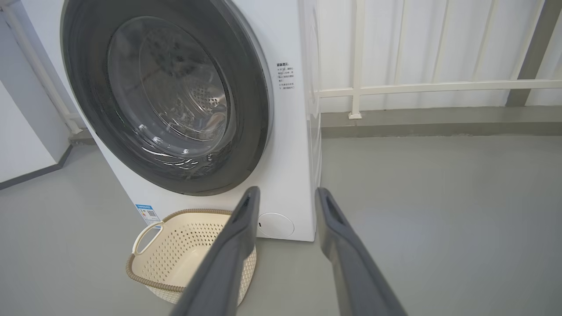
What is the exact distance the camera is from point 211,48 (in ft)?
1.214

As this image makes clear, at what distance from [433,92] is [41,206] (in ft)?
6.968

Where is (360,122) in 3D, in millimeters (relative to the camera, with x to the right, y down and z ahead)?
(435, -188, 1175)

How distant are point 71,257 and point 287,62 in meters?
0.930

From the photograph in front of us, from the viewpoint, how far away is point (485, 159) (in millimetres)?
899

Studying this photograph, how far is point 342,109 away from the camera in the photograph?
1244 mm

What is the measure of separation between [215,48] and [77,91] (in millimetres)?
363

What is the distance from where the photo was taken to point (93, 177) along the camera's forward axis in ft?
3.879

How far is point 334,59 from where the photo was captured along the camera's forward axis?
1122mm

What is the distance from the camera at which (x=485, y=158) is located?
90.4cm

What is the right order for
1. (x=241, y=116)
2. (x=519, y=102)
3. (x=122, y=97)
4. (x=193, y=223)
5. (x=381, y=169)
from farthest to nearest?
(x=519, y=102) → (x=381, y=169) → (x=193, y=223) → (x=122, y=97) → (x=241, y=116)

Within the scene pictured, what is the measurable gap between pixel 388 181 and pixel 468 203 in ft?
0.844

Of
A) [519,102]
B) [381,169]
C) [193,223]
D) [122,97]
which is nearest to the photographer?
[122,97]

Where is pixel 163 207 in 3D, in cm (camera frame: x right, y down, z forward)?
(-36.5, 15.8, 66.6)

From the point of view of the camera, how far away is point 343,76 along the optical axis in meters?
1.151

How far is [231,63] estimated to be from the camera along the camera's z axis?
36.6cm

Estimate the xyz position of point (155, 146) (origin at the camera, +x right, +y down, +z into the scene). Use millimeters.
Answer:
(-318, -26, 545)

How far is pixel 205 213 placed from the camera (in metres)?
0.617

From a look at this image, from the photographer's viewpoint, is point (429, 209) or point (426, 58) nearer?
point (429, 209)

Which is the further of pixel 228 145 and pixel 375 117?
pixel 375 117

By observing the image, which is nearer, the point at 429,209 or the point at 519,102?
the point at 429,209

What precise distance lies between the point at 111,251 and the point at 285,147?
2.311ft

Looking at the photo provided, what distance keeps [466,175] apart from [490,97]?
0.689 metres
